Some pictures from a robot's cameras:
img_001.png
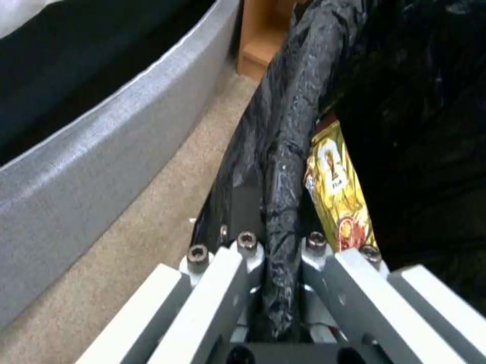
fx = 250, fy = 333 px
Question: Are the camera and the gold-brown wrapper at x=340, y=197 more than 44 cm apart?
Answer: No

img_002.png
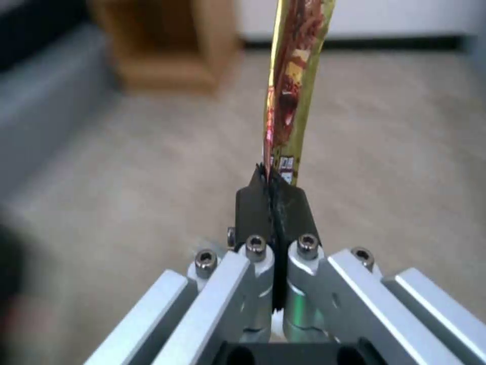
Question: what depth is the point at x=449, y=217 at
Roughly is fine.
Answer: 48 cm

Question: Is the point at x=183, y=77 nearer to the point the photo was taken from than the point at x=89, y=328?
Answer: No

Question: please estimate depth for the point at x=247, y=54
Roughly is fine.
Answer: 105 cm

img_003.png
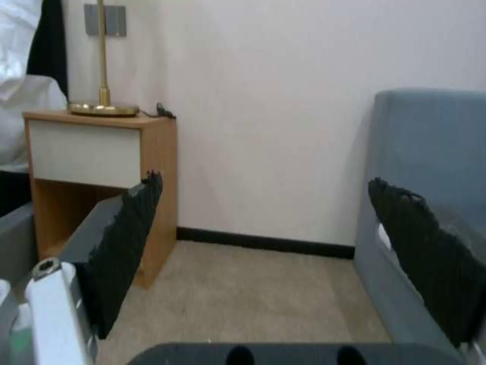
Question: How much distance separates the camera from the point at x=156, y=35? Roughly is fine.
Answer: 103 cm

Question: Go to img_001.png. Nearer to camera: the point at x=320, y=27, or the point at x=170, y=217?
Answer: The point at x=320, y=27

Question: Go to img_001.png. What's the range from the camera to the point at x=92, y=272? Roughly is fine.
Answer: 44 cm

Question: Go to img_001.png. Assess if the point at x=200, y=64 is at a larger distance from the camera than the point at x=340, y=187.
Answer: Yes

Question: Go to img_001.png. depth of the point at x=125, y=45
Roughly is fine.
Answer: 40 cm

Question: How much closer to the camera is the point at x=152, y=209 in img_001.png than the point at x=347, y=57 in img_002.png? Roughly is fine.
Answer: 41 cm

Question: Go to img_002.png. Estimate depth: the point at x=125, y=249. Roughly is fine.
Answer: 52 cm

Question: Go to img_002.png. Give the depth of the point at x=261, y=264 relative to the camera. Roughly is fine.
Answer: 9 cm

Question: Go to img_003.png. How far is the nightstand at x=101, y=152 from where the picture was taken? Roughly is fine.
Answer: 77 cm

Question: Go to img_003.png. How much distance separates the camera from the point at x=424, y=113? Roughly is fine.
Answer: 85 cm

